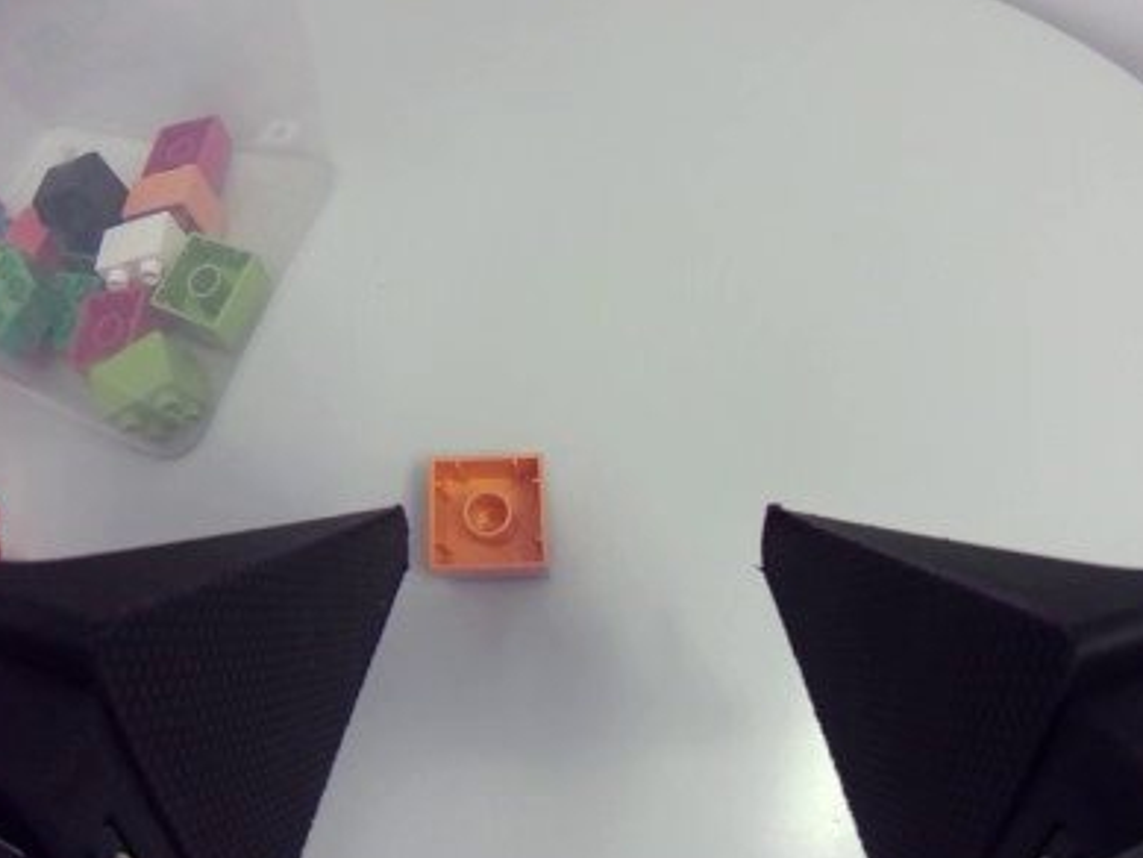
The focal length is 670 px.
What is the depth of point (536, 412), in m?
0.211
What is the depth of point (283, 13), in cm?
17.2
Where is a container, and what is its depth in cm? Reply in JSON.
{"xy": [113, 233], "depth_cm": 14.5}
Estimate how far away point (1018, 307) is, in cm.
23.2
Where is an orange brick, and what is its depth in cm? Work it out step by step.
Location: (486, 489)
Opposite edges: (486, 456), (486, 574)
Apparent size = 574 - 456 = 118 px
Actual size ~ 3.3 cm
Distance from the camera = focal length * actual size / apparent size = 670 * 3.3 / 118 = 18.7 cm
